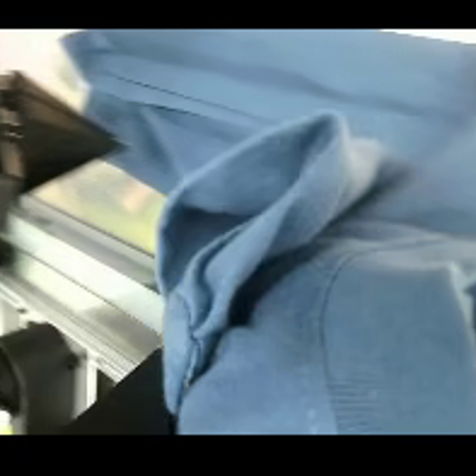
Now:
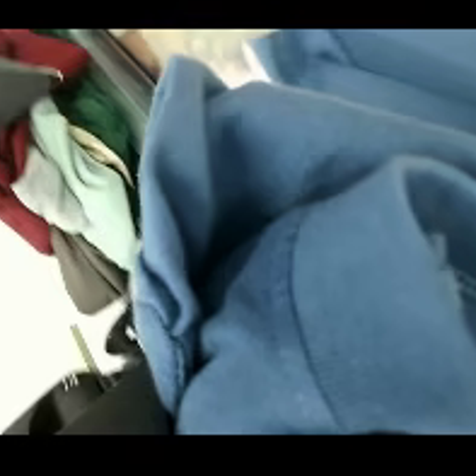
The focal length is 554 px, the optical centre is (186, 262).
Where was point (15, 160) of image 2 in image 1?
out of view
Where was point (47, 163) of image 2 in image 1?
out of view
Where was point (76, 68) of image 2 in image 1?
out of view
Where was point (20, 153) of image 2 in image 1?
out of view
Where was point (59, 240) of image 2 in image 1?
out of view
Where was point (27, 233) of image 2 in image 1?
out of view
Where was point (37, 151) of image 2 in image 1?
out of view
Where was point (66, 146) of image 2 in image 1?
out of view
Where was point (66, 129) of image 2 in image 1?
out of view
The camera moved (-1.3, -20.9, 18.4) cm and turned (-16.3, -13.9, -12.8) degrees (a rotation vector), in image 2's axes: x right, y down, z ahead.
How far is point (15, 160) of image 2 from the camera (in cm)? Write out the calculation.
Match in image 1: out of view, so can't triangulate
Estimated depth: about 58.6 cm
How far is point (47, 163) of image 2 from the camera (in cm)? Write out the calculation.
Match in image 1: out of view, so can't triangulate
Estimated depth: about 57.4 cm
